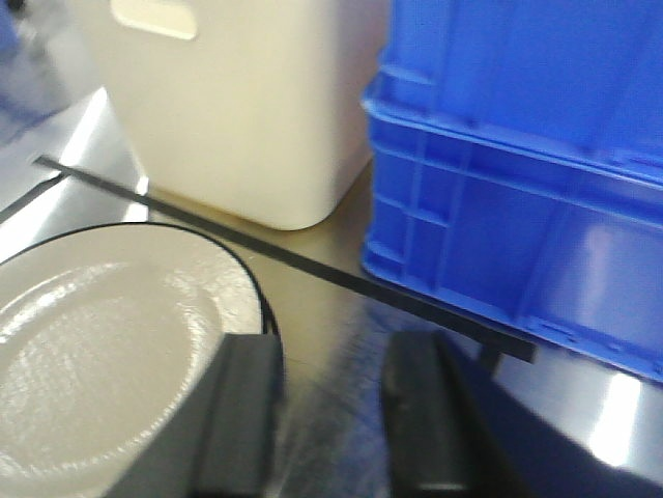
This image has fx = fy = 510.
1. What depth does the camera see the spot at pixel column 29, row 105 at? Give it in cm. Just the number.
66.5
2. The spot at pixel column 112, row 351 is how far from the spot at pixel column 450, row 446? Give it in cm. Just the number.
32.7
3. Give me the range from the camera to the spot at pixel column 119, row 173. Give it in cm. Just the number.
56.4
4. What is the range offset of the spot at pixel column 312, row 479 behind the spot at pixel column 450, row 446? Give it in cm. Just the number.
25.8
